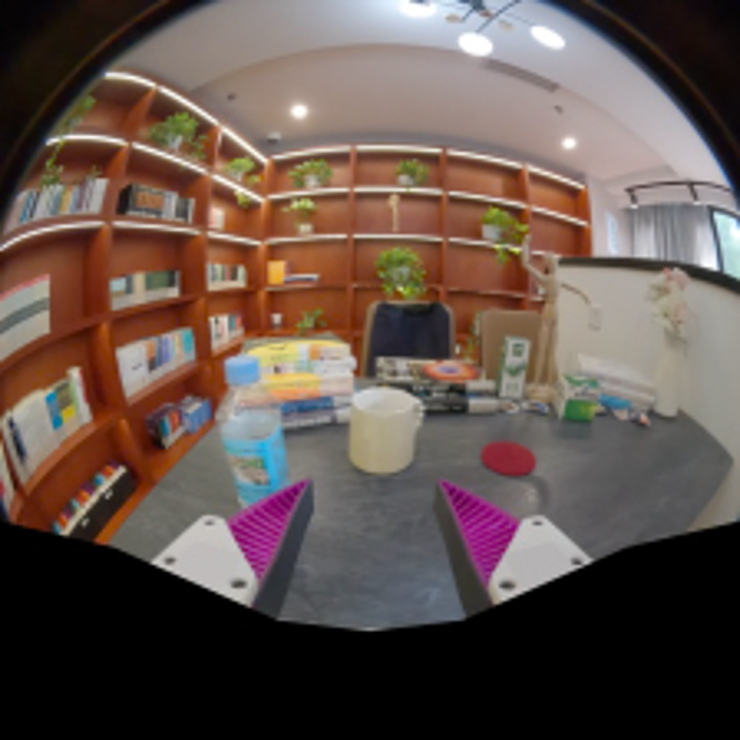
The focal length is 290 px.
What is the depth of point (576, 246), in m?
2.260
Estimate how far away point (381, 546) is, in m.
0.235
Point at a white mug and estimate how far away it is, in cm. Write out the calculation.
Location: (384, 421)
Edge pixels: (351, 429), (414, 429)
Span in pixels = 414 − 351 = 63 px
True span ≈ 7.7 cm
Distance = focal length × true span ÷ span in pixels = 290 × 7.7 ÷ 63 = 35.4 cm
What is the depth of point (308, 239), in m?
2.355
